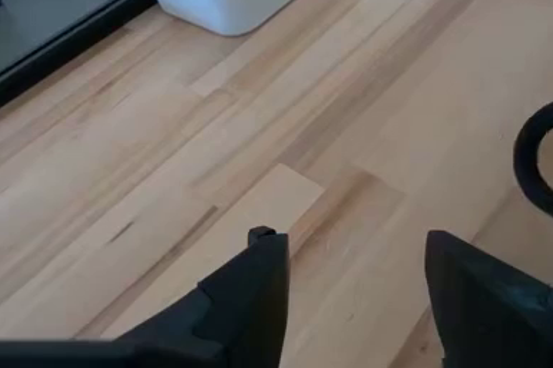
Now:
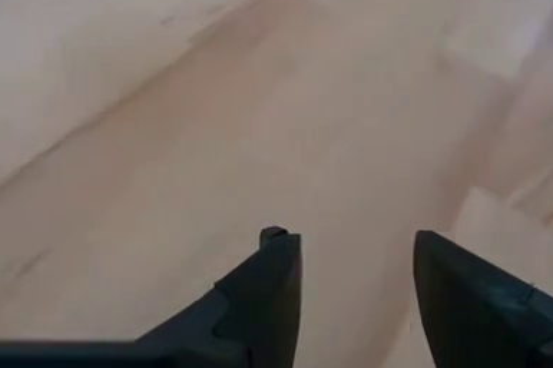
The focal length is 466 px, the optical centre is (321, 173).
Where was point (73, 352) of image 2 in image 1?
on the gripper
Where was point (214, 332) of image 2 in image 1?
on the gripper
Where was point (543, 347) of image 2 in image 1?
on the gripper
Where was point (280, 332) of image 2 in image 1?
on the gripper
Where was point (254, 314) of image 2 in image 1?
on the gripper
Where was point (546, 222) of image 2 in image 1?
out of view
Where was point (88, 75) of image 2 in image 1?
[468, 195]
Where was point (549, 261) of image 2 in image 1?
out of view
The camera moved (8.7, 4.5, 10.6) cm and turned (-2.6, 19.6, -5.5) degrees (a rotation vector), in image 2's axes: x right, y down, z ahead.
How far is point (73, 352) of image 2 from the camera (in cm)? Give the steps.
In image 1: it moves with the camera, so can't triangulate
Depth by eye ≈ 3.5 cm
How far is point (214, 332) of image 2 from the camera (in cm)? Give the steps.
In image 1: it moves with the camera, so can't triangulate
Depth by eye ≈ 6.0 cm
